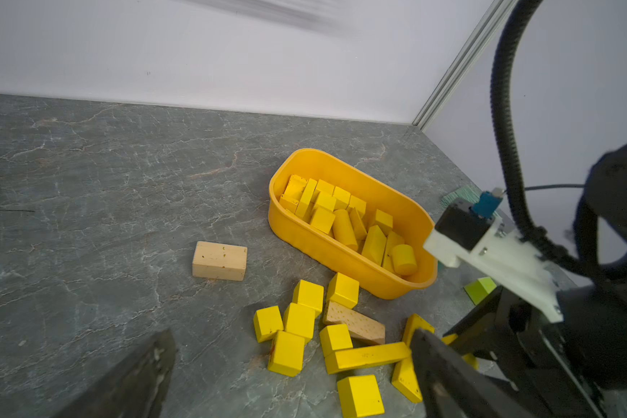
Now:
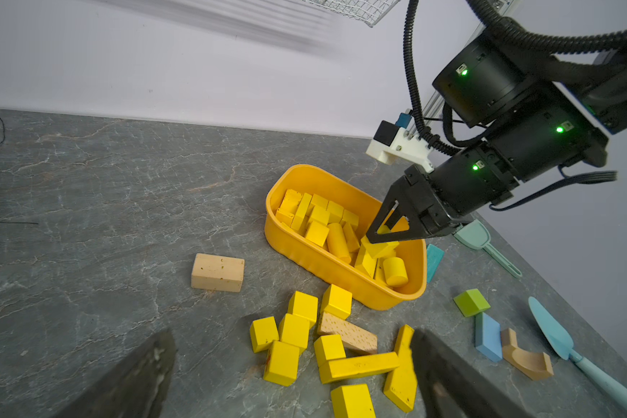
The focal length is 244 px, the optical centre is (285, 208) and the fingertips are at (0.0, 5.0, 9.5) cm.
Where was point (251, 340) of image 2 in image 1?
[255, 330]
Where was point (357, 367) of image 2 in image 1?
[364, 357]
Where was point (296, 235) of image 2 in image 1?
[301, 222]
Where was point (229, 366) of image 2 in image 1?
[232, 356]
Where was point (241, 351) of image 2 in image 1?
[244, 341]
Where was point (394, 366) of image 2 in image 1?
[403, 356]
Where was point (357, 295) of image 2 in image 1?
[364, 284]
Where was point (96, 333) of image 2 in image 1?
[95, 323]
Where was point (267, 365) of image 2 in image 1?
[272, 355]
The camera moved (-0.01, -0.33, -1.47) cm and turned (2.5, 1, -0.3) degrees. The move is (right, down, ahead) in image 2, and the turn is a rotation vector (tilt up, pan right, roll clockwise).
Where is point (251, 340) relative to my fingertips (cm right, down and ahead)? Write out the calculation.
Match in image 1: (255, 330)
Lens distortion: small
Without the rotation = (255, 330) rotated by (-2.5, -1, 0.3) degrees = (249, 344)
Shift in y = 344 − 340 = 4 px, too small to triangulate
Depth ≈ 27.7 cm
Right of the camera ≈ -3.9 cm
Down from the camera ≈ 14.1 cm
From the fingertips = (right, down, depth) − fingertips = (-3.9, 14.1, 27.7) − (0.0, 5.0, 9.5) = (-3.9, 9.1, 18.2) cm
Between the fingers? no
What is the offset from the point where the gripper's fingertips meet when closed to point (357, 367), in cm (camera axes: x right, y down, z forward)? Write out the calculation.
Match in image 1: (364, 357)
Lens distortion: small
Without the rotation = (364, 357) rotated by (-2.5, -1, 0.3) degrees = (361, 372)
Shift in y = 372 − 367 = 5 px, too small to triangulate
Depth ≈ 26.7 cm
Right of the camera ≈ 7.9 cm
Down from the camera ≈ 16.4 cm
From the fingertips = (right, down, depth) − fingertips = (7.9, 16.4, 26.7) − (0.0, 5.0, 9.5) = (7.9, 11.4, 17.2) cm
Between the fingers? no
